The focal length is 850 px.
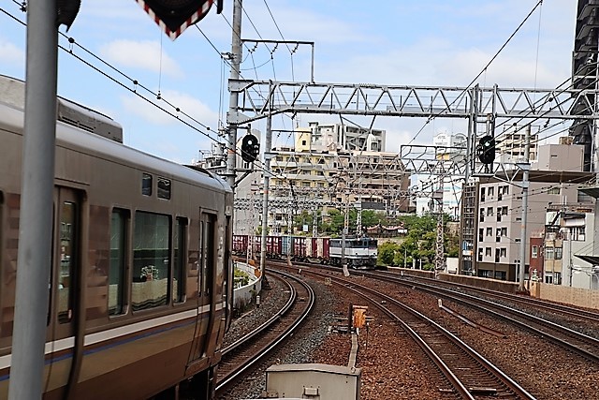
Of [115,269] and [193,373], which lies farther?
[193,373]

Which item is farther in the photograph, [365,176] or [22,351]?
[365,176]

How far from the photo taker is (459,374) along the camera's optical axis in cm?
1369

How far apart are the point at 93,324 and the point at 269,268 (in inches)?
1891

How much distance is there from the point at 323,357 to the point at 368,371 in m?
1.51

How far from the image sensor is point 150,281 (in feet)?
21.9

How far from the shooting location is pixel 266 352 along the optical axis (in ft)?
48.6

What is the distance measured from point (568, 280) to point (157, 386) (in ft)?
137

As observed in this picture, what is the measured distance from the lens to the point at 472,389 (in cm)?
1215

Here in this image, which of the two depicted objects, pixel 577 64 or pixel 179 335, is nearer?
pixel 179 335

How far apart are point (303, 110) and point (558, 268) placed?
101 ft

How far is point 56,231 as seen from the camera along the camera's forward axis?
4977 mm

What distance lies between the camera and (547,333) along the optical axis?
20.1 meters

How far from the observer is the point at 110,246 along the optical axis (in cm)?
585

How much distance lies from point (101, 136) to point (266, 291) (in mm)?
26125

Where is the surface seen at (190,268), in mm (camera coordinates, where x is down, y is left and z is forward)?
(627, 1000, 7805)

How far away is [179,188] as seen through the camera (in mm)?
7430

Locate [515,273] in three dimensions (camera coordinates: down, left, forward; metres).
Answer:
(5.42, -16.02, 63.16)

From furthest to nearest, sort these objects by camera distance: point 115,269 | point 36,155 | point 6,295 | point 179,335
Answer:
point 179,335 → point 115,269 → point 6,295 → point 36,155

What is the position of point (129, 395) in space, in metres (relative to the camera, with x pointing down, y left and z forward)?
(1.49, 1.29, 6.46)

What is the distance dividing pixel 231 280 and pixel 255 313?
1427 centimetres

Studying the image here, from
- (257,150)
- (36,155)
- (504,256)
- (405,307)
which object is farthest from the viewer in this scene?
(504,256)

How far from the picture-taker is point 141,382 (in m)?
6.68
